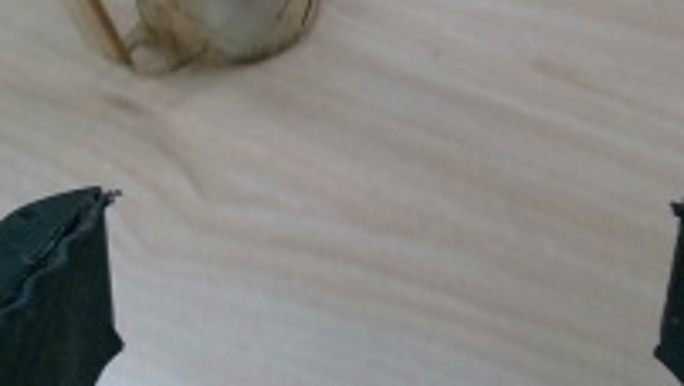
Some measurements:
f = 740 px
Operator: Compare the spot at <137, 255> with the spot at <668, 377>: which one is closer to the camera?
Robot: The spot at <668, 377>
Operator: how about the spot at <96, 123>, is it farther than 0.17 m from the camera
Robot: Yes
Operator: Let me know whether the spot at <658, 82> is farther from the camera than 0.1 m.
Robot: Yes
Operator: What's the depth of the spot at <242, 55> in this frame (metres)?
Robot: 0.275 m
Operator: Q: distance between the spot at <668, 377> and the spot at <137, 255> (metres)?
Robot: 0.152 m
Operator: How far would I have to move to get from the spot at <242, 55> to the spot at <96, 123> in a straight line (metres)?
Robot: 0.059 m
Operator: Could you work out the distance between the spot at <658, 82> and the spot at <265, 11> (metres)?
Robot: 0.142 m
